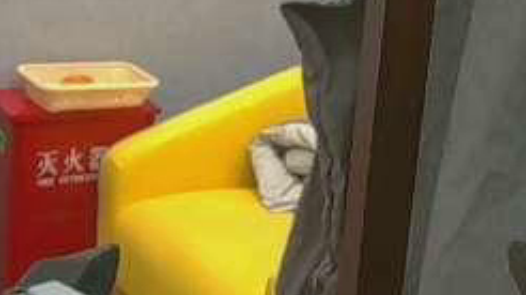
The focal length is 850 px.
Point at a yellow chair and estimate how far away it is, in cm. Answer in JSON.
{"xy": [195, 238], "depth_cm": 175.0}
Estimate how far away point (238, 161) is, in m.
2.09
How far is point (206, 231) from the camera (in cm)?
178.5
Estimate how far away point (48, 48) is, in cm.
202.8
